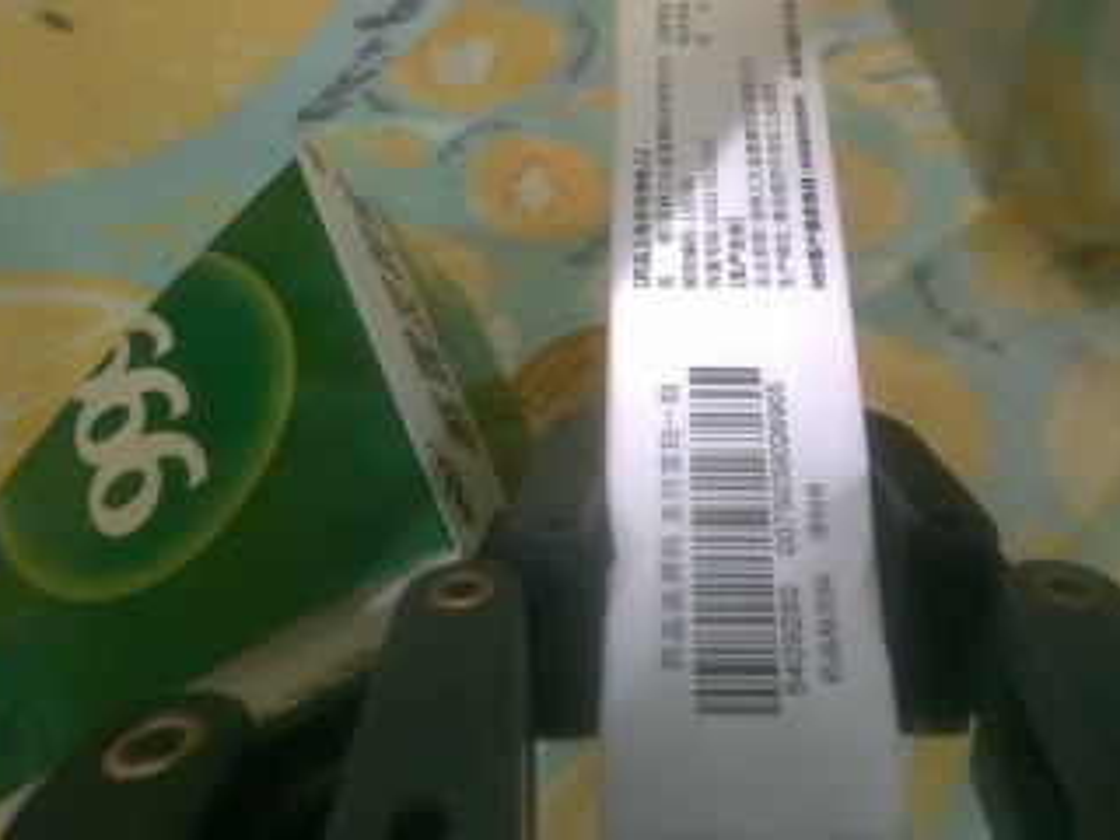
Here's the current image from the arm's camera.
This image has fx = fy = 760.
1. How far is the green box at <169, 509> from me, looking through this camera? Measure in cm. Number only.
10.8
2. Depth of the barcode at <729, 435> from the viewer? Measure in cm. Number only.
8.1
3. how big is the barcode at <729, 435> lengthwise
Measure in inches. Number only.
1.4
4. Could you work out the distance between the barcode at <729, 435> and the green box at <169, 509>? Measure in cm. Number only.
8.2
